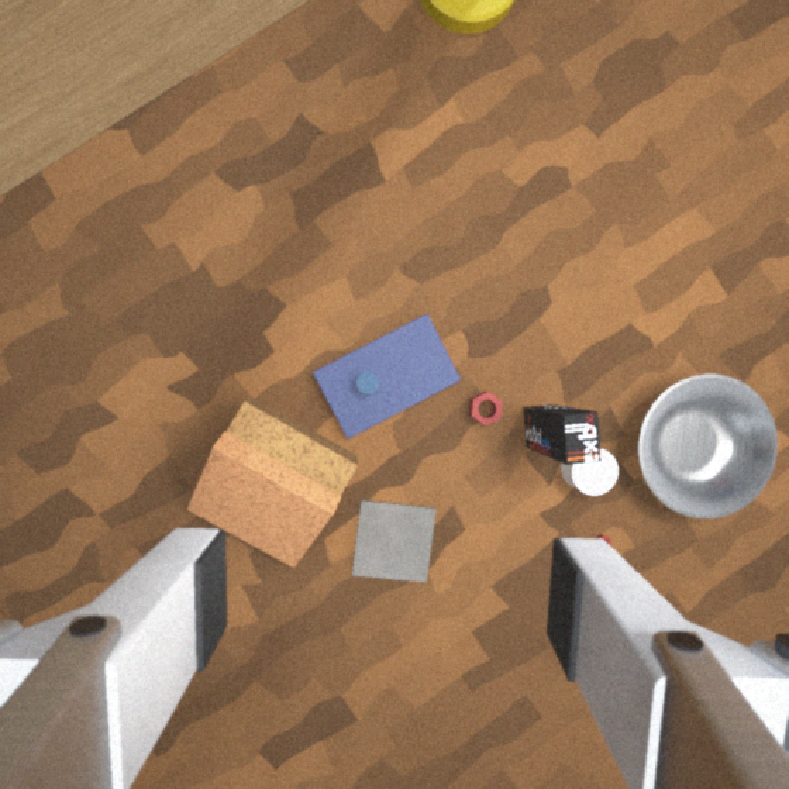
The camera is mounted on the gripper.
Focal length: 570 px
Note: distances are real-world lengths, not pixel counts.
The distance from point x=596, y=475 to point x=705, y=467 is 0.12 m.
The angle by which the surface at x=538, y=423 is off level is 90 deg.
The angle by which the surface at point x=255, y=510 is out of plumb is 51 deg.
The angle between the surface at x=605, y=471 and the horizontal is 0 deg.
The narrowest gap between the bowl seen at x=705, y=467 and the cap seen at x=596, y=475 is 0.02 m.
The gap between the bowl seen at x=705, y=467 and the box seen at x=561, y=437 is 0.06 m.
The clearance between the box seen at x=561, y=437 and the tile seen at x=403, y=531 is 0.10 m.
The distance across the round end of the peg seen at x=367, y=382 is 0.02 m.
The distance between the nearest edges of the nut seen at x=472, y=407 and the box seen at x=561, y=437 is 0.02 m.
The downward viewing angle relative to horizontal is 85 deg.
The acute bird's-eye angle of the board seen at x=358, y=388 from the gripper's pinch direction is 29 deg.
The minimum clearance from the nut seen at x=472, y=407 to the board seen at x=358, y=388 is 0.02 m.
